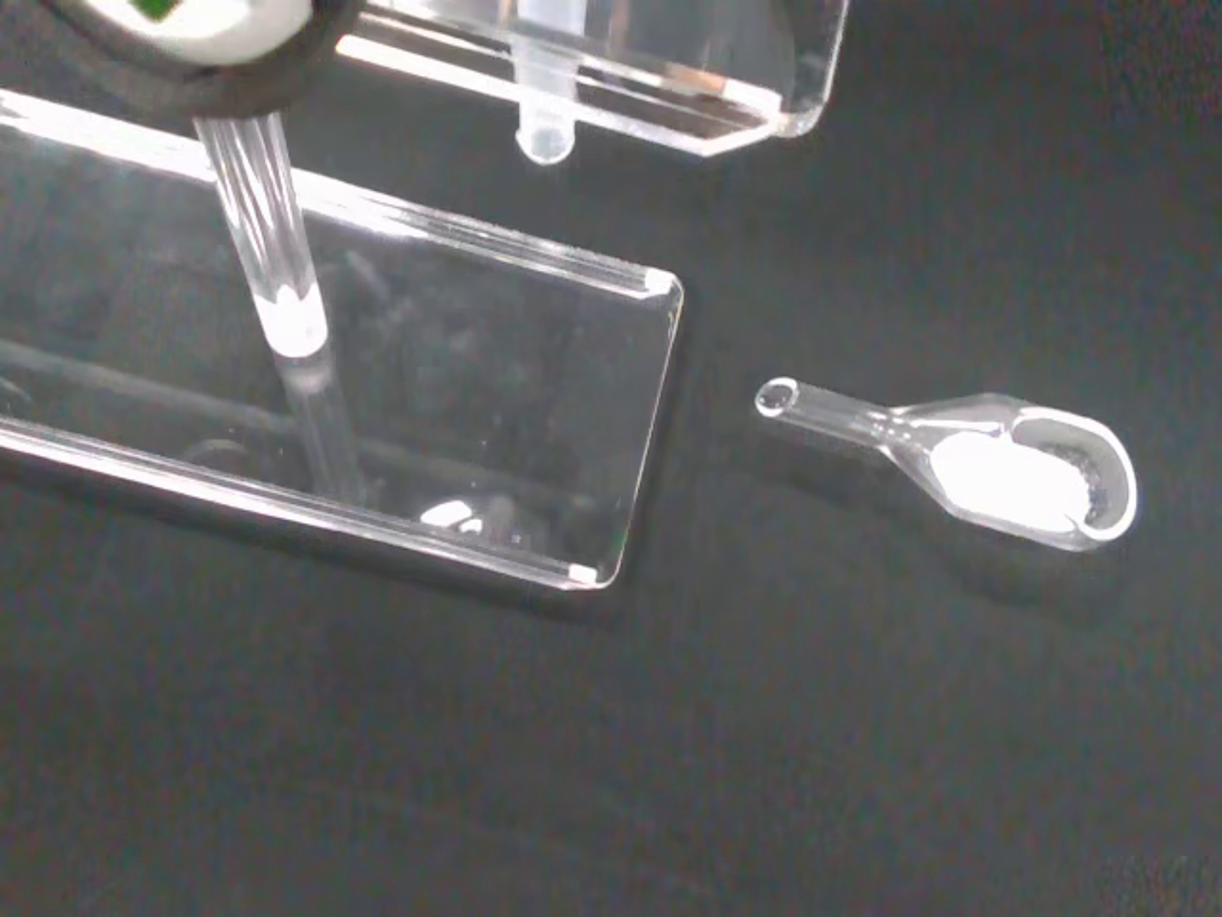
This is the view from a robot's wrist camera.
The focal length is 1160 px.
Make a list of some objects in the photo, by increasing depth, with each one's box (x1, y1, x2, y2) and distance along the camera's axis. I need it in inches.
1. clear plastic tray: [338, 0, 848, 162]; 5.6 in
2. clear glass tube: [514, 0, 586, 164]; 5.7 in
3. clear plastic tray: [0, 90, 682, 588]; 12.6 in
4. clear glass tube: [756, 378, 1138, 550]; 13.0 in

